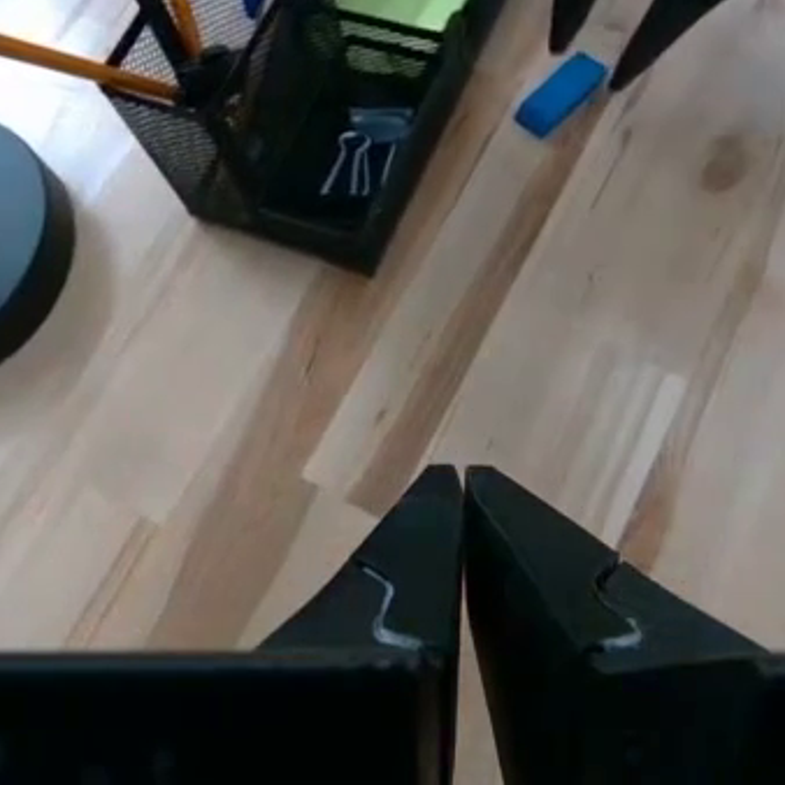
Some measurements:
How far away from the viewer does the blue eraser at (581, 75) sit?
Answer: 15.0in.
